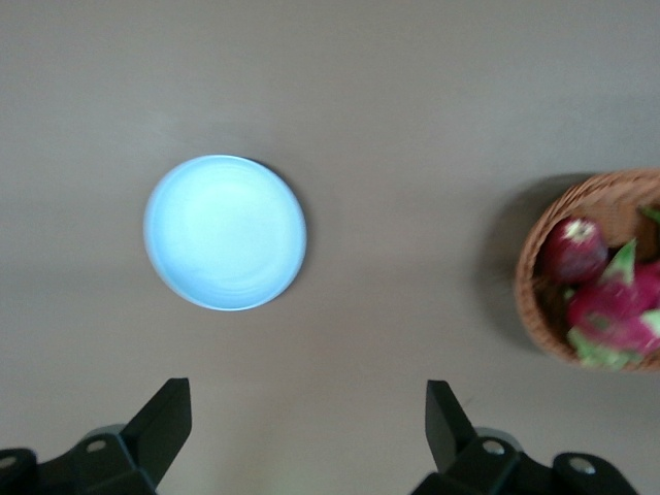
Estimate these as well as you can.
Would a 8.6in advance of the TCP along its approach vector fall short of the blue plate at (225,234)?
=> Yes
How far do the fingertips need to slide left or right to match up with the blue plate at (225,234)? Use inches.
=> 5.1in left
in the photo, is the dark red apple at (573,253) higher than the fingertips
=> Yes
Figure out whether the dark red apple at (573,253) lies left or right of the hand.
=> Right
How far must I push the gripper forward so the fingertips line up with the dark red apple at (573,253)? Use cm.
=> About 27.8cm
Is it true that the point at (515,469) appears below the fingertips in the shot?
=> Yes
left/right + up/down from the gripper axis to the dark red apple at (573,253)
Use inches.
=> 10.8in right, then 1.4in up
